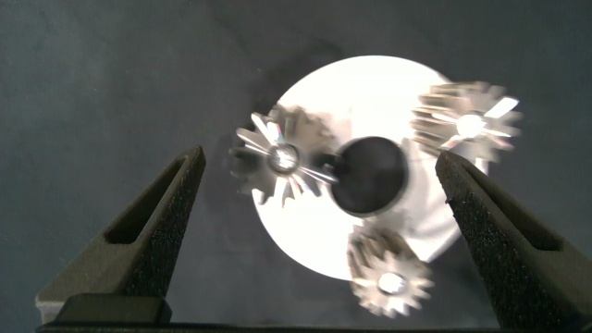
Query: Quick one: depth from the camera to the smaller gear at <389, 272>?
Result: approx. 16.9 centimetres
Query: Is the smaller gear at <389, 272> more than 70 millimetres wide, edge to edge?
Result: no
